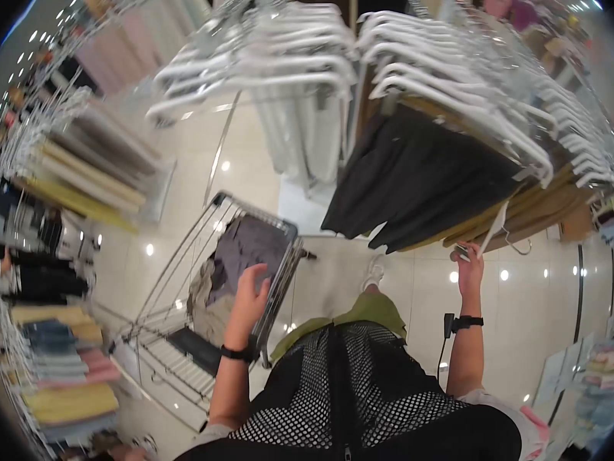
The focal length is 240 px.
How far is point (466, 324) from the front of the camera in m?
0.475

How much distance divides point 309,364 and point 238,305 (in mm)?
201

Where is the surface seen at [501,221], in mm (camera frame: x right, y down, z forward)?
(446, -19, 407)

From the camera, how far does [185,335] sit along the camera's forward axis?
2.738ft

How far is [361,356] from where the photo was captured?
1.180 ft

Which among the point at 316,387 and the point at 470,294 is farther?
the point at 470,294

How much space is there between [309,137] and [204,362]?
1.083 meters

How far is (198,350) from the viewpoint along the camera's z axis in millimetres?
818

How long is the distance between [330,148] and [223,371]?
103.7 cm

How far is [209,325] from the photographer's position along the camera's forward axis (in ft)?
2.918

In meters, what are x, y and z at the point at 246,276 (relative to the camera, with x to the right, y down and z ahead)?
(-0.138, 0.105, 0.521)

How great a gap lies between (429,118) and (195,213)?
1.742 metres

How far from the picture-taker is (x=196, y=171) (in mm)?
1758

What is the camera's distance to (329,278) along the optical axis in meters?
1.491

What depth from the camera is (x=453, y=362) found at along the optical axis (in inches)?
17.10

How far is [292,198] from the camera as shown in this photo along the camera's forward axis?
156.9 centimetres

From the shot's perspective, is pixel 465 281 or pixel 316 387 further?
pixel 465 281

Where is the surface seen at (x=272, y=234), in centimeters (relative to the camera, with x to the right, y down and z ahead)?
(-14.6, 1.9, 99.9)

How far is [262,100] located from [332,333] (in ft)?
2.732

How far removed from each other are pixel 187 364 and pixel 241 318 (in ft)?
1.719
